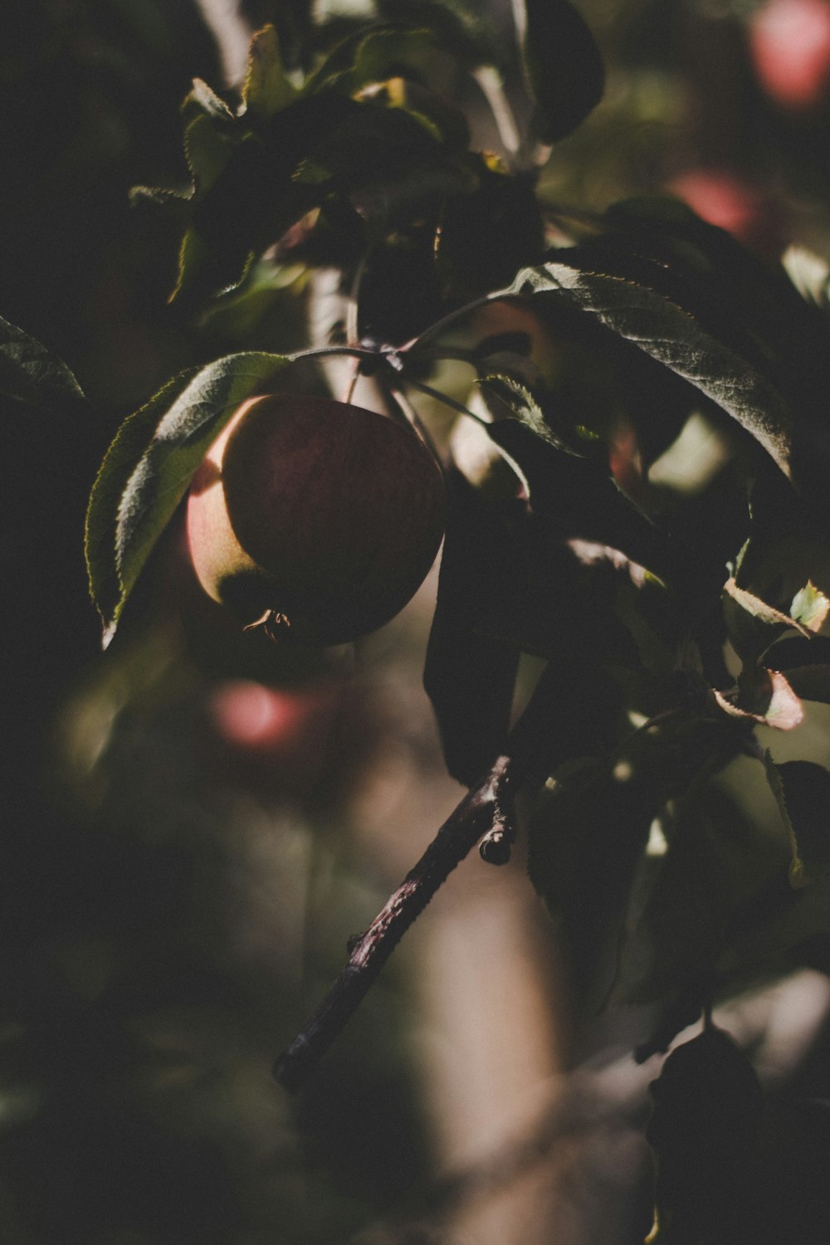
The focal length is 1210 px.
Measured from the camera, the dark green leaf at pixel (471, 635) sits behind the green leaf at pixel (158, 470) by 6 cm.
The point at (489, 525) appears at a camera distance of 35 cm.
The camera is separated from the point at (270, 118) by 32 cm.
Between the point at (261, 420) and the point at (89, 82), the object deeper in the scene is the point at (89, 82).
